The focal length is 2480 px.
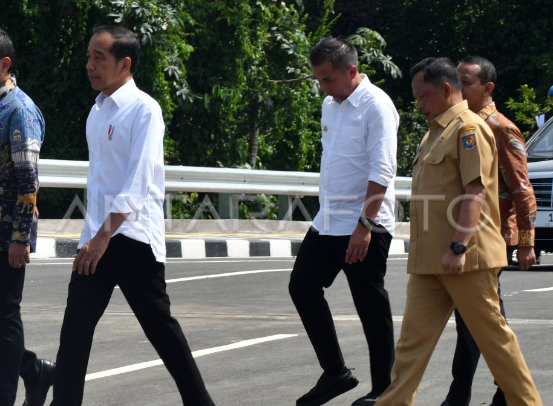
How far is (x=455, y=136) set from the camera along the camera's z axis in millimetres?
10518

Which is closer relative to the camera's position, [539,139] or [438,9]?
[539,139]

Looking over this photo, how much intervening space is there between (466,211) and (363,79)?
221cm

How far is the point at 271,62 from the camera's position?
148 feet

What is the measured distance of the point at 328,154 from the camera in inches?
486

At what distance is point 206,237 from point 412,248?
65.5 feet

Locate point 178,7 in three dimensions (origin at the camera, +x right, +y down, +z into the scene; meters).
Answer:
(-1.59, -3.15, 40.05)

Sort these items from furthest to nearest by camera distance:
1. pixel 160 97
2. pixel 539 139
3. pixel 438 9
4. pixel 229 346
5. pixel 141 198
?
pixel 438 9 > pixel 160 97 > pixel 539 139 > pixel 229 346 > pixel 141 198

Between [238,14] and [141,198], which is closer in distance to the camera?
[141,198]

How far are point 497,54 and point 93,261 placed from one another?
5154cm

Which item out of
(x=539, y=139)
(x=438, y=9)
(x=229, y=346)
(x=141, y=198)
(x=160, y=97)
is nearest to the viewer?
(x=141, y=198)

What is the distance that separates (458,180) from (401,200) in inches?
1180

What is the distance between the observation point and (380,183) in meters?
11.8

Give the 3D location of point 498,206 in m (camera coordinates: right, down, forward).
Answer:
(1.00, 0.02, 11.17)

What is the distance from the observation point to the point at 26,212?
425 inches

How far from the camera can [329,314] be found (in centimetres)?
1258

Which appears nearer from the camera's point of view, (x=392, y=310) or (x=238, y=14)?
(x=392, y=310)

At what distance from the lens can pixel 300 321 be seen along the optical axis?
1789 cm

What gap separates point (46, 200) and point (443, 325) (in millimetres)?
29494

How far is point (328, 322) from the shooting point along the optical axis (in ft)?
41.0

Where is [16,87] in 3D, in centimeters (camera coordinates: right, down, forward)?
(-119, -53, 1133)

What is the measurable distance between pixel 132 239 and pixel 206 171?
23.0 m

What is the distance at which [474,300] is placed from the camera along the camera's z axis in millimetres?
10425
